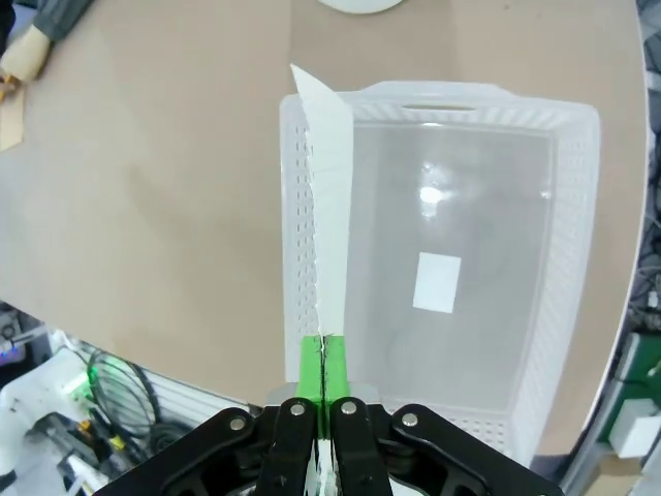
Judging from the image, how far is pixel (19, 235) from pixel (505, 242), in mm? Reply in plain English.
The actual distance between pixel (19, 235) and pixel (505, 242) is close to 783 mm.

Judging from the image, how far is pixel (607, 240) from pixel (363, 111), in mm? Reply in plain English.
The actual distance between pixel (607, 240) and pixel (363, 111) is close to 230 mm.

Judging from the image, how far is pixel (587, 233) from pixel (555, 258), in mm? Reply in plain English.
The actual distance between pixel (587, 233) and pixel (555, 258) is close to 59 mm.

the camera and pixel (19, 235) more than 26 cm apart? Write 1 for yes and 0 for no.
1

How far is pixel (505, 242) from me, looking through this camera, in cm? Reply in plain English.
From where the picture was taken, pixel (505, 242) is about 28.4 cm away.

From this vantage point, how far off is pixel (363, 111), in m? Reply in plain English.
The distance from the camera to pixel (363, 111) is 0.277 m.

